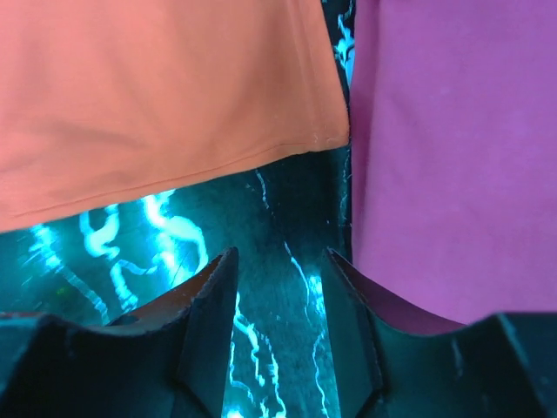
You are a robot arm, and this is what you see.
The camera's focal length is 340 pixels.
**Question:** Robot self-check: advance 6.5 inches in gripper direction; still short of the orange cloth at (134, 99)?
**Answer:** nope

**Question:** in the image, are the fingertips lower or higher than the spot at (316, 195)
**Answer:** In the image, the fingertips appear lower than the spot at (316, 195).

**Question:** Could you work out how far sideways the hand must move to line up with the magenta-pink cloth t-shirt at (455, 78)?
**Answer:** It's 2.6 inches right.

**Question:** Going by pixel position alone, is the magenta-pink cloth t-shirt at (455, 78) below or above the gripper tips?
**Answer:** The magenta-pink cloth t-shirt at (455, 78) appears above the gripper tips in the image.

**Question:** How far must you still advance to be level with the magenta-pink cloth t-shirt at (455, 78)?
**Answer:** It's 1.5 inches.

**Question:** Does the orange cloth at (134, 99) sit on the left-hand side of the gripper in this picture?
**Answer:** yep

